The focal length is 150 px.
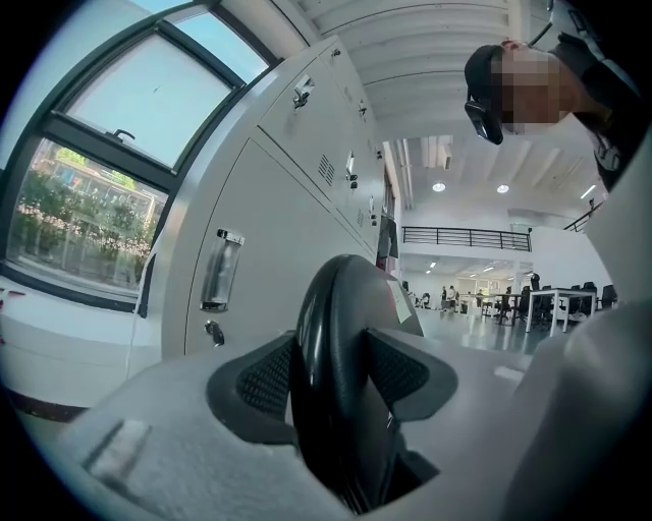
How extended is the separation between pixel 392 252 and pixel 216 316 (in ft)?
6.154

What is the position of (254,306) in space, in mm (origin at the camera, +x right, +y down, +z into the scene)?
(-117, 81, 220)

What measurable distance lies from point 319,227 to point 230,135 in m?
0.252

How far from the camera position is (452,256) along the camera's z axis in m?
5.496

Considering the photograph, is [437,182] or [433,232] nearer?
[437,182]

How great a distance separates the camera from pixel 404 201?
6615 mm

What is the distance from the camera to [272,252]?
246 millimetres

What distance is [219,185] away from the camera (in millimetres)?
159

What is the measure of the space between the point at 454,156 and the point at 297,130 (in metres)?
6.734

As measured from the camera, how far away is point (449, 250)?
5.570 meters

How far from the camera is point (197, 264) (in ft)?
0.480

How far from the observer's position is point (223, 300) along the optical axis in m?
0.177

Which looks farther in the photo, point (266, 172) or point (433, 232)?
point (433, 232)

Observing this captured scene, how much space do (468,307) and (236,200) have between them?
25.971ft

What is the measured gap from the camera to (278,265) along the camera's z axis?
0.851 feet

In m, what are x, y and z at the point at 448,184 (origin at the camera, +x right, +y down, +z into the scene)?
(5.403, -3.184, 5.546)

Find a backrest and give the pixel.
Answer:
(343, 306)

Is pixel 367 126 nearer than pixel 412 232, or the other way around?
pixel 367 126
